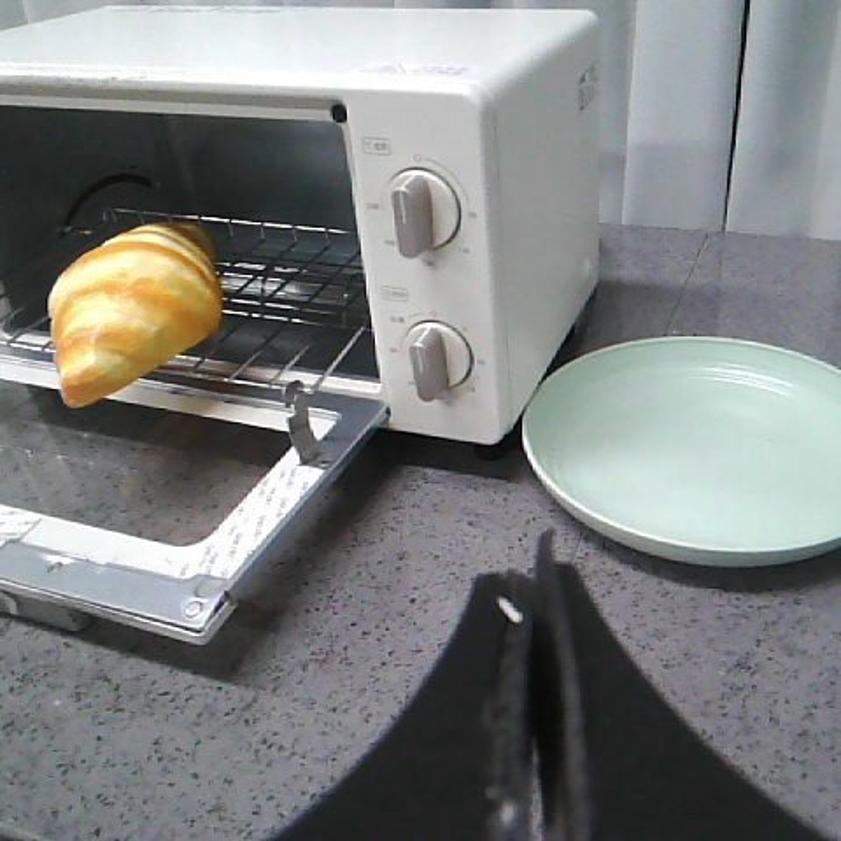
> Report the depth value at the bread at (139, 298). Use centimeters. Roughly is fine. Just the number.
42
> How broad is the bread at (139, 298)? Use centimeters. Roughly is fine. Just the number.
9
